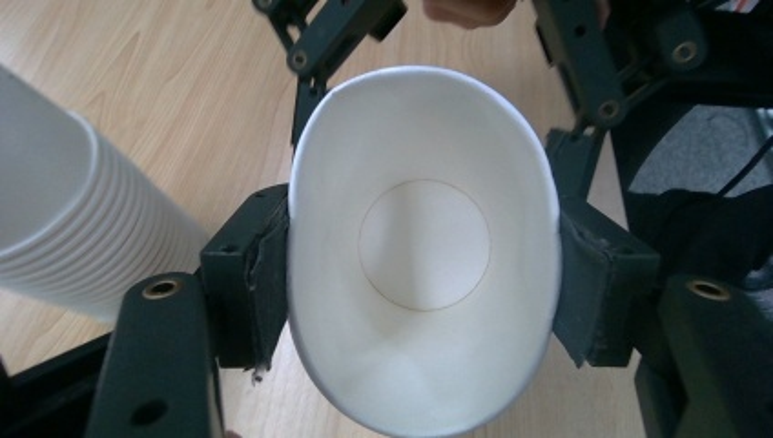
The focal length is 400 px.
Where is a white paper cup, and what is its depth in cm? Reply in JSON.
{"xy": [425, 245], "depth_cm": 11.9}
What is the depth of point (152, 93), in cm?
30.9
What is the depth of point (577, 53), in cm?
10.9
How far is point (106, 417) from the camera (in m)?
0.046
